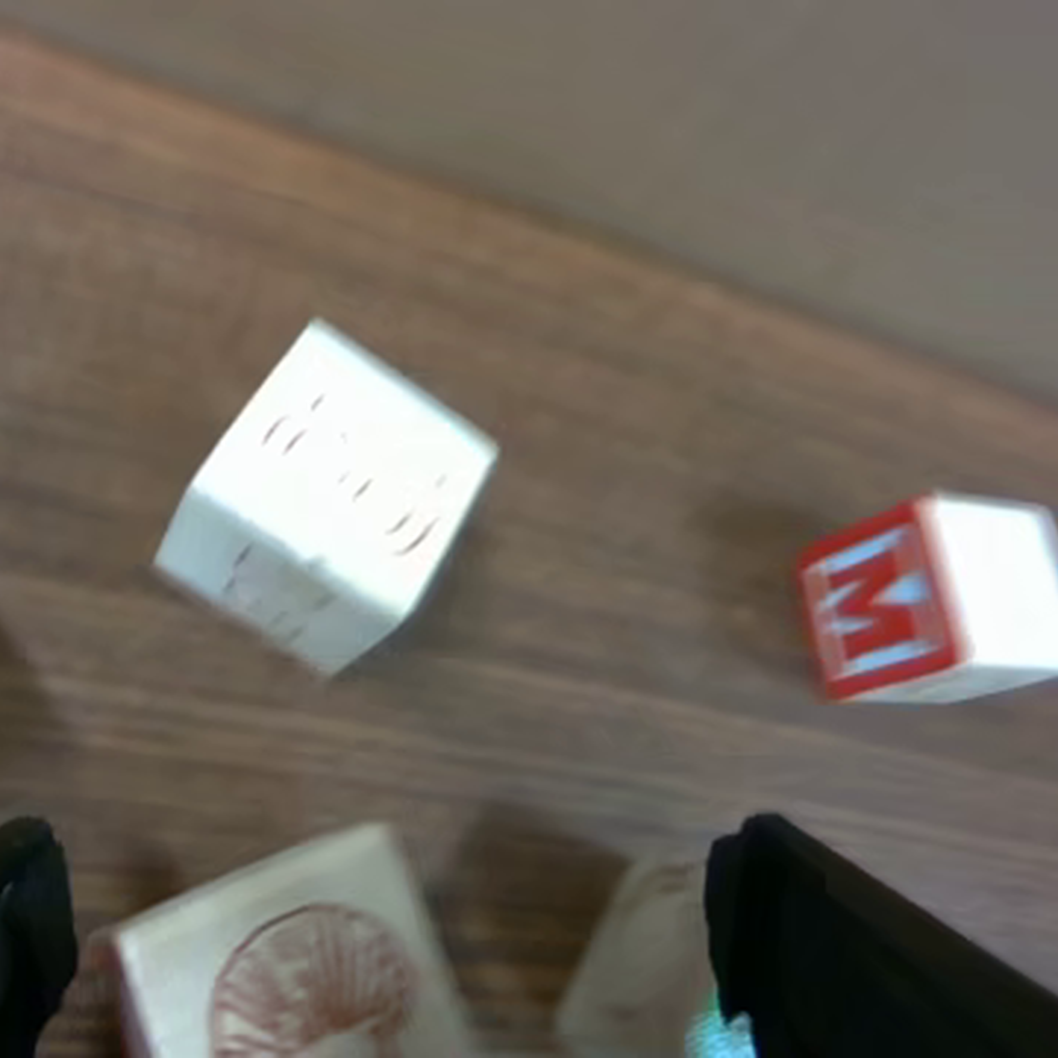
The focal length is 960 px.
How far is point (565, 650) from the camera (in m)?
0.163
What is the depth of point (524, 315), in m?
0.192
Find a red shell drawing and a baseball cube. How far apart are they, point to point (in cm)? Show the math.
Red shell drawing: pixel (315, 985), depth ≈ 9.6 cm
Baseball cube: pixel (947, 621), depth ≈ 15.7 cm
Offset in the image plane ≈ 10.4 cm
Depth offset = 15.7 - 9.6 = 6.1 cm
Distance = √(offset in the image plane² + depth offset²) = √(10.4² + 6.1²) = 12.1 cm
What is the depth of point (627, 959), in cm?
13.0
